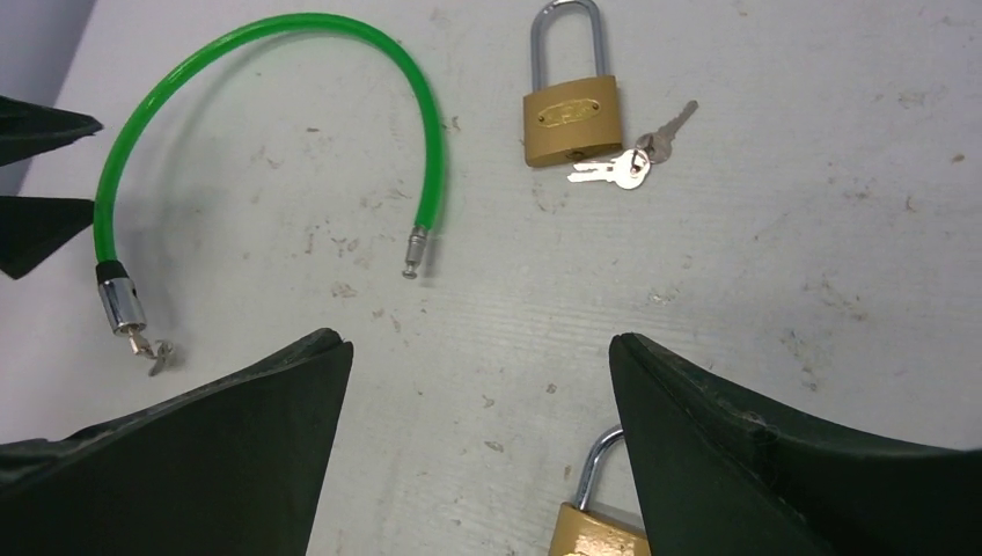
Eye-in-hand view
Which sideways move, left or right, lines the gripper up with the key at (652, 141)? right
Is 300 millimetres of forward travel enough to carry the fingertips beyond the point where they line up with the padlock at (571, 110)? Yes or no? Yes
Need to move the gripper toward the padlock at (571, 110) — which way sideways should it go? right
